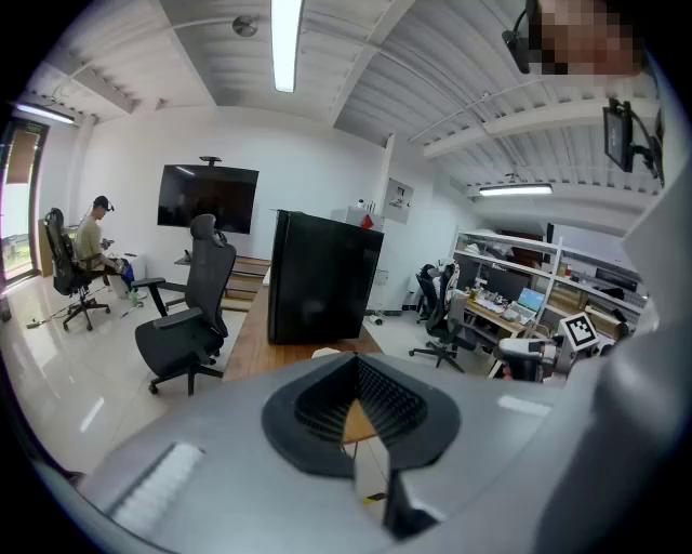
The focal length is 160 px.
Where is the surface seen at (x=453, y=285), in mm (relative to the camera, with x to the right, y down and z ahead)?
(1074, 105, 1497)

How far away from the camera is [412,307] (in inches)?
117.33

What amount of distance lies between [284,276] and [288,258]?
0.199ft

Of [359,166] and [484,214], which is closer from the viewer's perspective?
[359,166]

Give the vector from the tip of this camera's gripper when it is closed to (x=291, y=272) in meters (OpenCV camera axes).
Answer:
(-0.188, -0.062, 0.394)

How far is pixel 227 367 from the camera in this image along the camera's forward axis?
15.57 inches

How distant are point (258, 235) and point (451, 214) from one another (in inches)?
134.46

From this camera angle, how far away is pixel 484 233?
2630 mm

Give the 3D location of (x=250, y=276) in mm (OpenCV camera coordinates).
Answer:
(-1238, 21, 1891)

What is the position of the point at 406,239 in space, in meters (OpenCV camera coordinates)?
(0.899, -0.547, 2.433)

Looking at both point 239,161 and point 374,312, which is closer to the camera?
point 239,161

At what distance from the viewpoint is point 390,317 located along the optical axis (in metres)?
2.659

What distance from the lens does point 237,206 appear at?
4.812 ft

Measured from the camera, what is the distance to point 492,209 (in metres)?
2.755

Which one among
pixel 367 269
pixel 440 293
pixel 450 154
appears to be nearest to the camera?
pixel 367 269

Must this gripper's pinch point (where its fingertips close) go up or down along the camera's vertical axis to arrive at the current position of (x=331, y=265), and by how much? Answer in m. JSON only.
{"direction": "up", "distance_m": 0.084}

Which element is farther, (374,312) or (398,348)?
(374,312)

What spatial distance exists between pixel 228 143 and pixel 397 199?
8.005ft

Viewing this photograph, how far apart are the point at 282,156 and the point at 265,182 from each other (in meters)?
0.414

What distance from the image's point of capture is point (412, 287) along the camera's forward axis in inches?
110.29

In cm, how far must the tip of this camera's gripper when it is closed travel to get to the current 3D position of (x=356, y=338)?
61.4

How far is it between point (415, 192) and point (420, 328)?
2.162 meters

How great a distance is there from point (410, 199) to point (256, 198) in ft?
7.118

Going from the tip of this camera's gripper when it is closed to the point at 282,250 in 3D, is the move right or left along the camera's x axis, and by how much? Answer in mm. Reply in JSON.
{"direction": "left", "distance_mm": 207}

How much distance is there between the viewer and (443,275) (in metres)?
1.533

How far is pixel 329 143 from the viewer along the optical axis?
189.9cm

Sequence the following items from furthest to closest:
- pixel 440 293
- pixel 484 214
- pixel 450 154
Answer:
pixel 484 214
pixel 450 154
pixel 440 293
